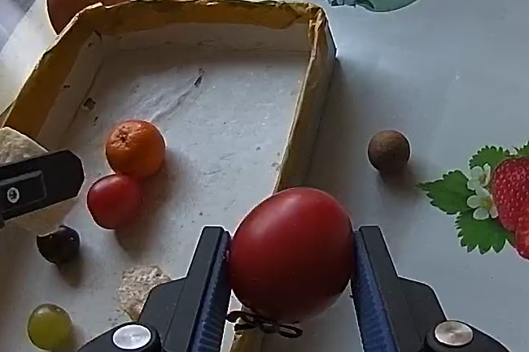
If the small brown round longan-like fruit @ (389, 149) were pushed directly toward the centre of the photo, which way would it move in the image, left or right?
Left

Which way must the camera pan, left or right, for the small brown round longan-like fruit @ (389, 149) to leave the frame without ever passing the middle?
Left

